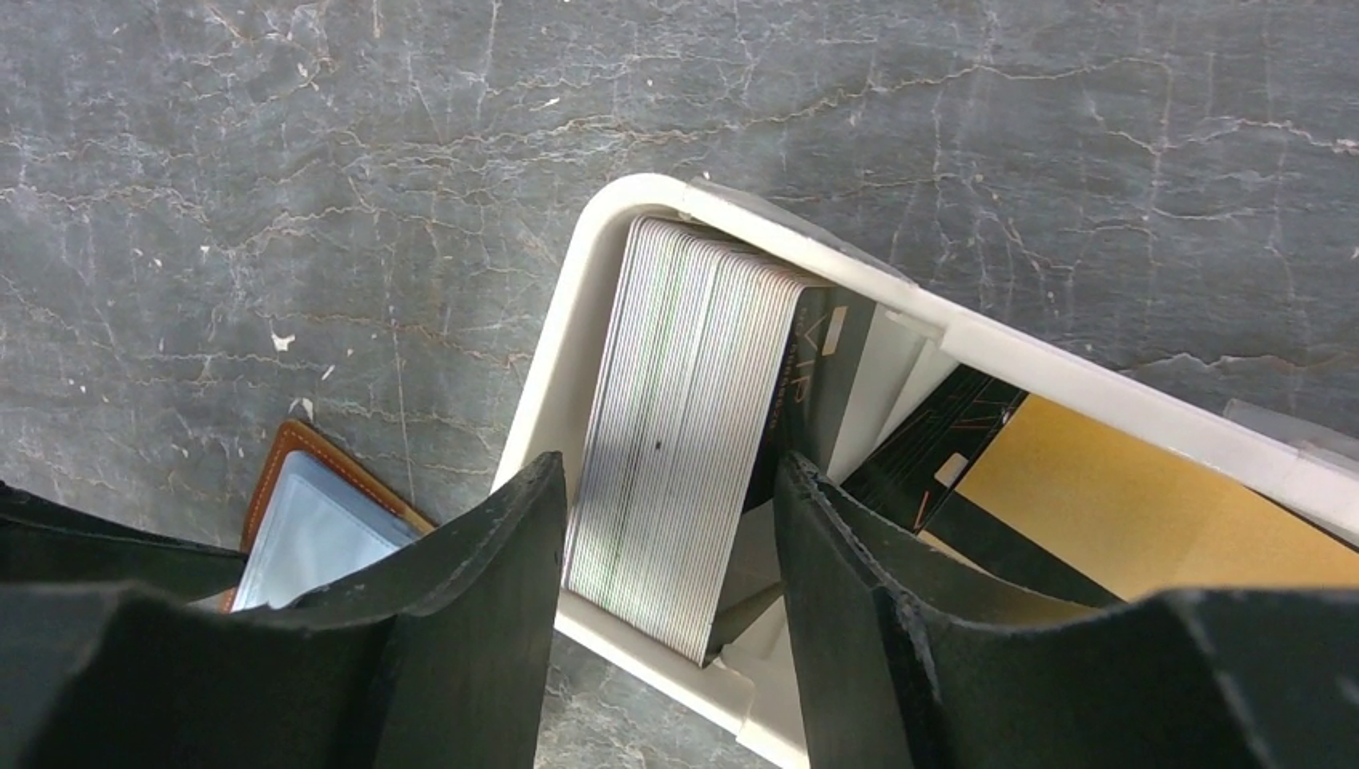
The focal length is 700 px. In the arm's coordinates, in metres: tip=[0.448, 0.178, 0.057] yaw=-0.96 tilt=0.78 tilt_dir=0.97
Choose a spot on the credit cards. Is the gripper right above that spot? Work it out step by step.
Credit cards: at (689, 433)
Spot straight below the gripper: (668, 464)
Error right in the picture ≈ 0.008 m
Error up in the picture ≈ 0.010 m
Picture right, in the arm's axes = (cos(yaw), sin(yaw)) = (cos(-0.96), sin(-0.96)) = (0.574, -0.819)
Picture up, in the arm's axes = (-sin(yaw), cos(yaw)) = (0.819, 0.574)
Move = error right * picture right + error up * picture up = 0.008 * (0.574, -0.819) + 0.010 * (0.819, 0.574) = (0.013, -0.001) m
Goal = tip + move = (0.448, 0.178) + (0.013, -0.001) = (0.461, 0.177) m
Distance to move = sqrt(0.013^2 + (-0.001)^2) = 0.013 m
Lined up (within 0.02 m)? 0.013 < 0.02, so yes
